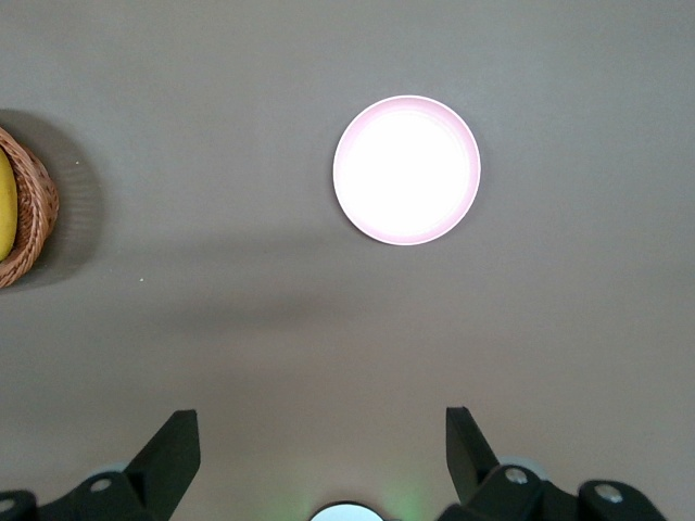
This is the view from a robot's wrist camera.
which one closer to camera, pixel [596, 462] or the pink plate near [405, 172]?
The pink plate near [405, 172]
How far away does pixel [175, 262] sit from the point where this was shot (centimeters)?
61.3cm
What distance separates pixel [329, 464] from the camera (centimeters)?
67.8cm
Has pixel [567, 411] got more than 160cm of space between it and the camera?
No
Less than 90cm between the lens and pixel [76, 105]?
Yes
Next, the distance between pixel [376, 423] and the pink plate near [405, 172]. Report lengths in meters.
0.390m
